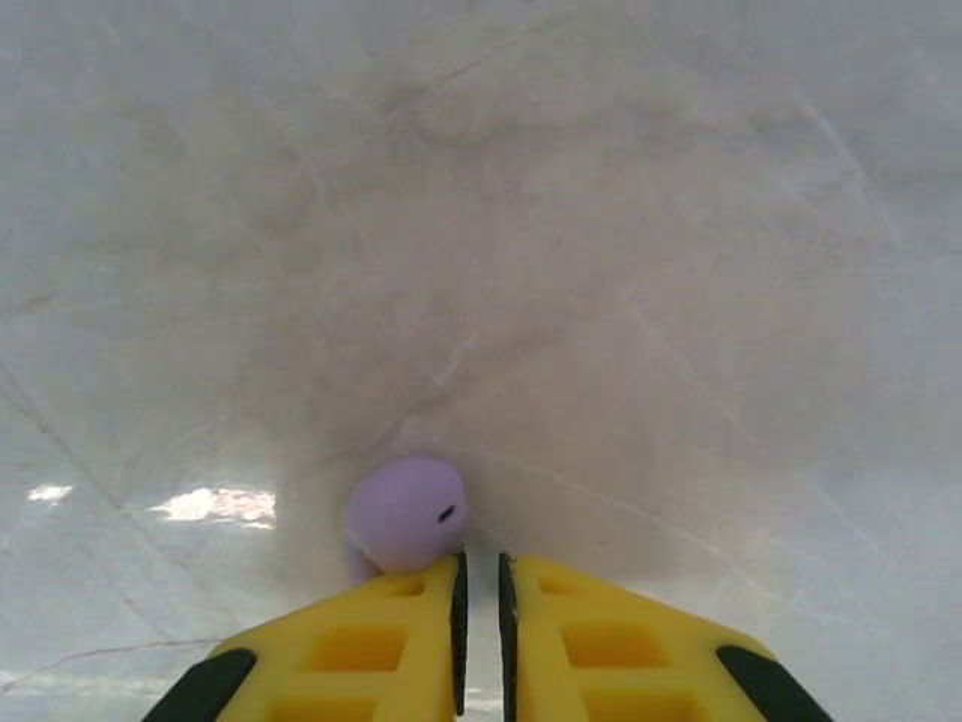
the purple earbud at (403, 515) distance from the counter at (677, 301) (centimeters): 4.9
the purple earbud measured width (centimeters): 1.8
